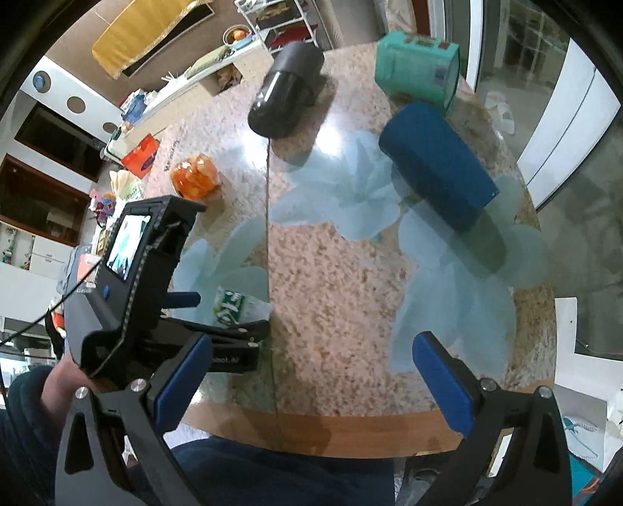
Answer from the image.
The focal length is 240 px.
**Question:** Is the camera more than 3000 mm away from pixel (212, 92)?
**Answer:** No.

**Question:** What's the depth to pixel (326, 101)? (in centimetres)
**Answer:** Roughly 29.9 cm.

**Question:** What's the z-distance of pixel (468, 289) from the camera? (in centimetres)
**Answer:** Roughly 19.5 cm.

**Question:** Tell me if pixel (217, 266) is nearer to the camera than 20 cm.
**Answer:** No.

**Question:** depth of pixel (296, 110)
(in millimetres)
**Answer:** Roughly 273 mm.

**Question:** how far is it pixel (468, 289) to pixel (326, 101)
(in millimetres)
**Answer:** Roughly 315 mm.

